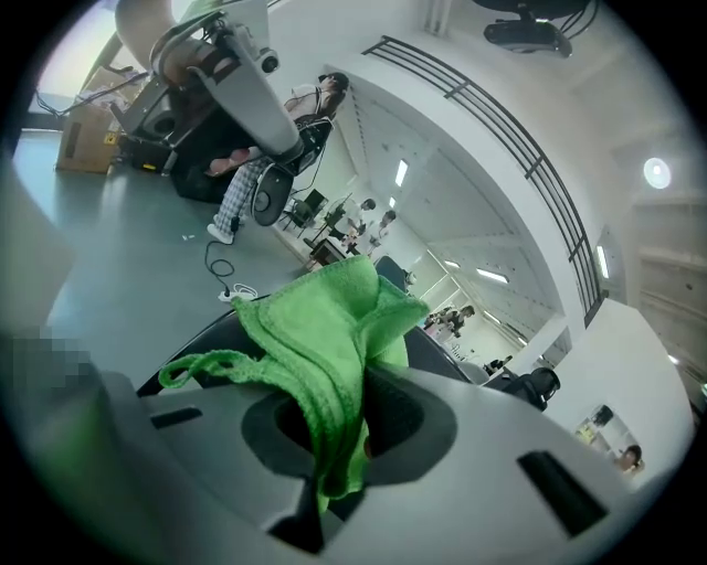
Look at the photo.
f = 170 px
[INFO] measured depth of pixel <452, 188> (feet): 8
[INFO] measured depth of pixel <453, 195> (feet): 9
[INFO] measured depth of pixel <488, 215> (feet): 7
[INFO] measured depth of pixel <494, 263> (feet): 10
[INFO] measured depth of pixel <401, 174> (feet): 10
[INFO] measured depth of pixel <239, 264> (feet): 4
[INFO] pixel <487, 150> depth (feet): 4
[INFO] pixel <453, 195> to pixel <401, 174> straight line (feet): 4
